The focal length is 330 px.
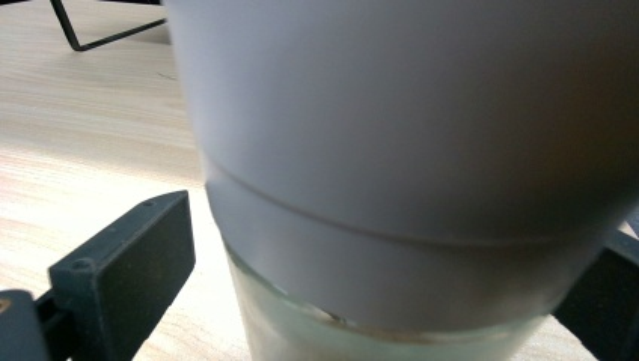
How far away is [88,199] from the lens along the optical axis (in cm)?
16.6

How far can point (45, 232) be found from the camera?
14.8cm

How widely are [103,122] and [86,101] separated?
43 mm

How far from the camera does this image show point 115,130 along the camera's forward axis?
0.219m

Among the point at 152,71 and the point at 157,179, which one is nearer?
the point at 157,179

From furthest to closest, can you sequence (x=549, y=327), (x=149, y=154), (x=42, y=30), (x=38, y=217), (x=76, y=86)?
(x=42, y=30) > (x=76, y=86) > (x=149, y=154) > (x=38, y=217) > (x=549, y=327)

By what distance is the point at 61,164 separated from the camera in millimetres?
187

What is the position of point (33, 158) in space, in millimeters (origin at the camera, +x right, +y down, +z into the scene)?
(-167, -13, 191)

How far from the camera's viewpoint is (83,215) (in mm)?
157

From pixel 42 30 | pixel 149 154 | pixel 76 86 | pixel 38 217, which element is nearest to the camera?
pixel 38 217

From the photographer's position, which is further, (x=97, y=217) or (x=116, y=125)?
(x=116, y=125)

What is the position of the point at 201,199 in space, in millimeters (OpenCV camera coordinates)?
(-61, 10, 170)

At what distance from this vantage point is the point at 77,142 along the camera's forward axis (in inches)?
8.11

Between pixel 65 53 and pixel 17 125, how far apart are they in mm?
157

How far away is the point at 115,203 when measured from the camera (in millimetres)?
164

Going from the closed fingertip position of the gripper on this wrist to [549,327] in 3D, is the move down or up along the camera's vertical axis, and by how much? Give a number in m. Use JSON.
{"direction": "down", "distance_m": 0.048}

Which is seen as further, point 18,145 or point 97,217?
point 18,145

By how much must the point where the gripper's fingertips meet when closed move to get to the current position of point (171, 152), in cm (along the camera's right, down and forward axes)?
(-10.0, -2.3, 8.9)

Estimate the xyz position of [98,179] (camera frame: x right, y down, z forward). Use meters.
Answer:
(-0.121, 0.000, 0.178)

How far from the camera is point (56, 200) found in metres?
0.164

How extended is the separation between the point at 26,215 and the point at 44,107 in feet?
0.414

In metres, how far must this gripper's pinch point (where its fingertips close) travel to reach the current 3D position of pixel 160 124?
0.172

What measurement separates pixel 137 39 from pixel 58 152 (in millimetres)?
236

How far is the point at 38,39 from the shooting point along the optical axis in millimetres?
368

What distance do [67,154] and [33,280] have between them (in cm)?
10.2

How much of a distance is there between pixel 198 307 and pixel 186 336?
0.011 meters
